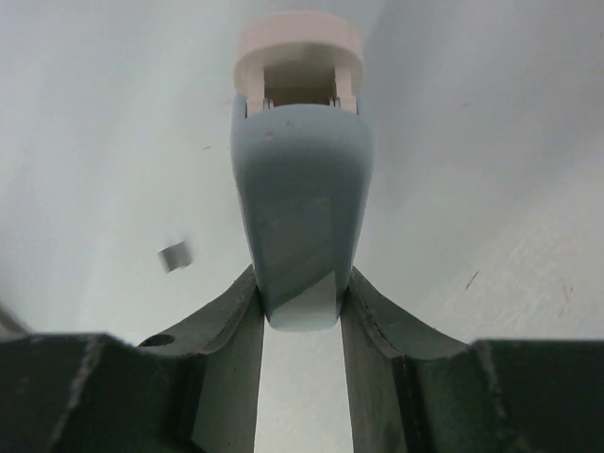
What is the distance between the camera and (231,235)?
0.211 m

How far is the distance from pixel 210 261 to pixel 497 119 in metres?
0.166

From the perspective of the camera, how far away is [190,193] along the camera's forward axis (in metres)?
0.213

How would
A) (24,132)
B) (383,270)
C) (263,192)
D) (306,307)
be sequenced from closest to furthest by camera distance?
(263,192)
(306,307)
(383,270)
(24,132)

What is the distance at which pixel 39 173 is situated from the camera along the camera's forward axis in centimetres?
24.8

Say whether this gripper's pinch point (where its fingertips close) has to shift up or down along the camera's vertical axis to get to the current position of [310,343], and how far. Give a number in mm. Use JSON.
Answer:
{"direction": "down", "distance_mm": 48}

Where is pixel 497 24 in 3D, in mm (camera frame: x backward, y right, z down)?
(-149, 78, -84)

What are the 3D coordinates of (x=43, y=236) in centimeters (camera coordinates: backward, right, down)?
(-26.1, -18.8, 0.5)

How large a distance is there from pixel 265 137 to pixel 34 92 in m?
0.246

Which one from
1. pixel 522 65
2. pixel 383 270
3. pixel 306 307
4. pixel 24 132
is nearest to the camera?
pixel 306 307

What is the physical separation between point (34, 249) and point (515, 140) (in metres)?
0.314

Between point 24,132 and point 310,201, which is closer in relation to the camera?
point 310,201

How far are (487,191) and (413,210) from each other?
3.3 cm

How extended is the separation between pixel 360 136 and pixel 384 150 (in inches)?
4.32

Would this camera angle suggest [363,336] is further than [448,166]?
No

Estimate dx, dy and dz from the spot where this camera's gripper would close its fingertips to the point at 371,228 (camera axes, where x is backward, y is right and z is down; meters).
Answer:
(-0.035, 0.034, -0.017)

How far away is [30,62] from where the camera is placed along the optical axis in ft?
0.750

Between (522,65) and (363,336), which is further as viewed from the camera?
(522,65)

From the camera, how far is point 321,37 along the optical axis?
0.072 meters

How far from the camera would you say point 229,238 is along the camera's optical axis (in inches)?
8.34

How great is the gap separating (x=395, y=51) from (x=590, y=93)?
79 mm

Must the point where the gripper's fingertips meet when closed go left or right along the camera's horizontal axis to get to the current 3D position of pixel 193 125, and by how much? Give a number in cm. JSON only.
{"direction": "left", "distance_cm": 6.1}

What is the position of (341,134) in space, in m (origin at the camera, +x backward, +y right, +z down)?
(-0.067, 0.006, -0.017)

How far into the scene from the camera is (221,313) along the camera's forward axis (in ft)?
0.302

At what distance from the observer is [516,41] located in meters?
0.148

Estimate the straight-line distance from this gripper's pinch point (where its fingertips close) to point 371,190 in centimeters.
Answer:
5.7

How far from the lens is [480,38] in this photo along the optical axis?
0.498ft
